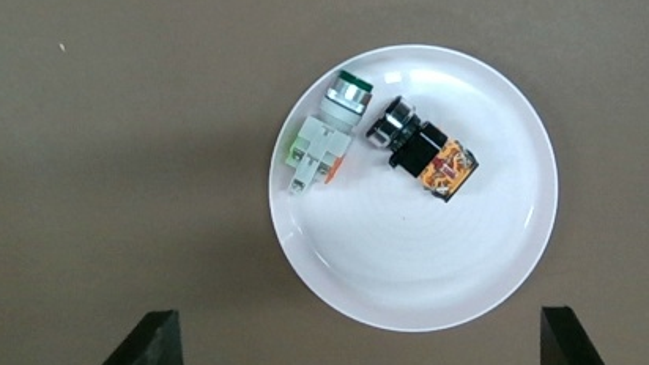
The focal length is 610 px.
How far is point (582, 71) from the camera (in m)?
0.401
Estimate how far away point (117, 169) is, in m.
0.407
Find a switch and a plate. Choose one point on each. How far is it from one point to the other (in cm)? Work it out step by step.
Switch: at (426, 153), depth ≈ 37.5 cm
Plate: at (413, 269), depth ≈ 40.6 cm
Difference in the image plane ≈ 8.1 cm
Depth difference = 40.6 − 37.5 = 3.1 cm
Total distance = √(difference in the image plane² + depth difference²) = √(8.1² + 3.1²) = 8.7 cm
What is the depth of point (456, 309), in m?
0.400
